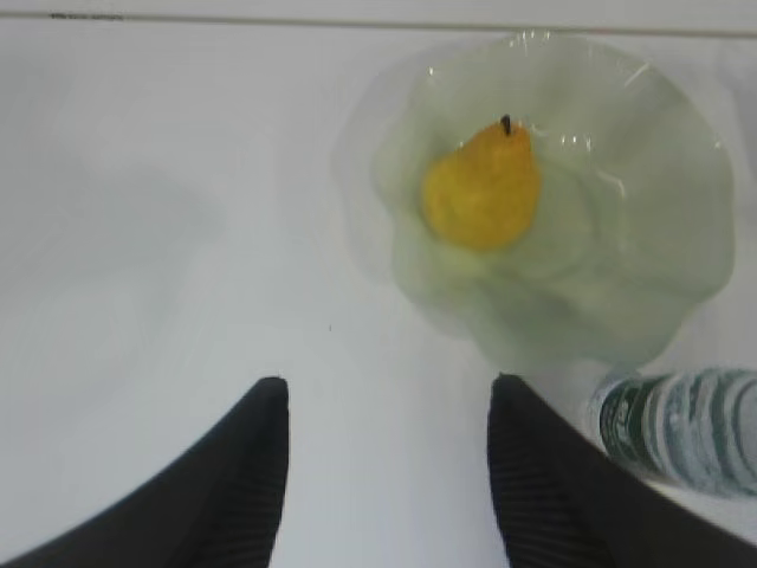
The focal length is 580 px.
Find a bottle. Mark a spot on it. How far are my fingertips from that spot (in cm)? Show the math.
Where the fingertips would meet: at (389, 417), depth ≈ 12.0 cm
Bottle: at (681, 428), depth ≈ 25.2 cm
Forward = object depth - fingertip depth = 25.2 - 12.0 = 13.2 cm
Right of the fingertips ≈ 12.8 cm
Down from the fingertips ≈ 3.9 cm
Straight-line distance = sqrt(forward^2 + right^2 + down^2) = sqrt(13.2^2 + 12.8^2 + 3.9^2) = 18.8 cm
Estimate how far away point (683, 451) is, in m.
0.25
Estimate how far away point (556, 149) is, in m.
0.40
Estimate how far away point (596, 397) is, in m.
0.35
